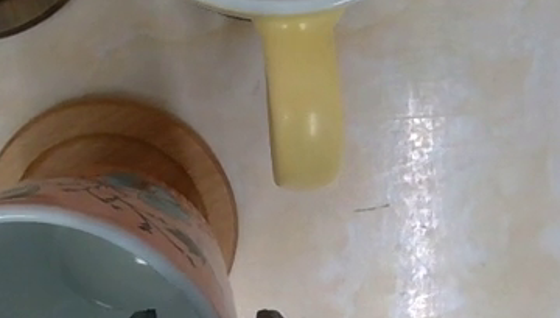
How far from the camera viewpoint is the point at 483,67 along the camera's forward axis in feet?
0.766

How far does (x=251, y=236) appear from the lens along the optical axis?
0.240 metres

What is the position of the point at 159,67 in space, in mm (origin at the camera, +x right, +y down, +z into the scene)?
(-41, -30, 227)

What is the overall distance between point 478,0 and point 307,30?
119mm

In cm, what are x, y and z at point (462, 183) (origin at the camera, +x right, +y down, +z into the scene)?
(6.3, 0.9, 24.1)

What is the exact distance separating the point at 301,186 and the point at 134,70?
0.354 feet

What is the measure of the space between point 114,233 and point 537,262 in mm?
176

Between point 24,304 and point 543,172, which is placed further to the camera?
point 543,172

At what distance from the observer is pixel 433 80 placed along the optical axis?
0.233 m

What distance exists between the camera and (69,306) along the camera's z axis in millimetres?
196

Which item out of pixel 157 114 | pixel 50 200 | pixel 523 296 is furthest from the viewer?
pixel 523 296

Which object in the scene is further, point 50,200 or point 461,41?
point 461,41

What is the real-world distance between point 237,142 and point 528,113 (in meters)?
0.099

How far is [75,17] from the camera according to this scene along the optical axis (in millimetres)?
223

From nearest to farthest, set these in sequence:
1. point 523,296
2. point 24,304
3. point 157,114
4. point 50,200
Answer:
point 50,200, point 24,304, point 157,114, point 523,296

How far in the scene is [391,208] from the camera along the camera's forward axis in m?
0.241

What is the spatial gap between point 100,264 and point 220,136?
6.2cm

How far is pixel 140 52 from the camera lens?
22.6 cm

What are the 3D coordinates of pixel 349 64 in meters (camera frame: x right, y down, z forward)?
(0.022, -0.031, 0.231)

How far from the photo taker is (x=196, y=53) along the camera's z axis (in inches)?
8.95

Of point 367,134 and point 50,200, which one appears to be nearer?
point 50,200

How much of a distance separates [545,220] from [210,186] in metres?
0.119

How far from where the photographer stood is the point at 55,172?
0.225 metres
